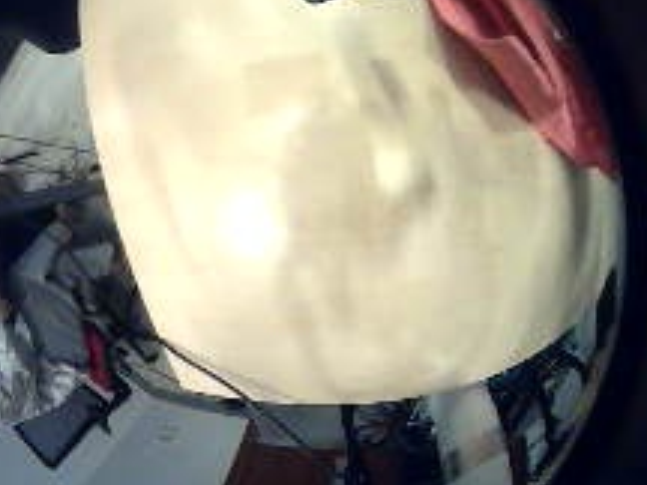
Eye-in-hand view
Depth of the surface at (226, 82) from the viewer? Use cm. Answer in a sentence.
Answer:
In camera coordinates, the surface at (226, 82) has a depth of 15.0 cm.
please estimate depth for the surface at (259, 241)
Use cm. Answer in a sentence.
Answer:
Relative to the camera, the surface at (259, 241) sits at a depth of 19.5 cm.
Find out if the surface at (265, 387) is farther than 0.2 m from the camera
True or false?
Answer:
True
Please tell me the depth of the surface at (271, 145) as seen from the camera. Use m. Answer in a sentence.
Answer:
From the viewpoint of this photo, the surface at (271, 145) is 0.170 m away.
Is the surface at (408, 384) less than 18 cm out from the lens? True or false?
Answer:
False
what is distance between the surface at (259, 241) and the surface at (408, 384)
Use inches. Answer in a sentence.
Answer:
As the crow flies, the surface at (259, 241) to the surface at (408, 384) is 10.0 in.
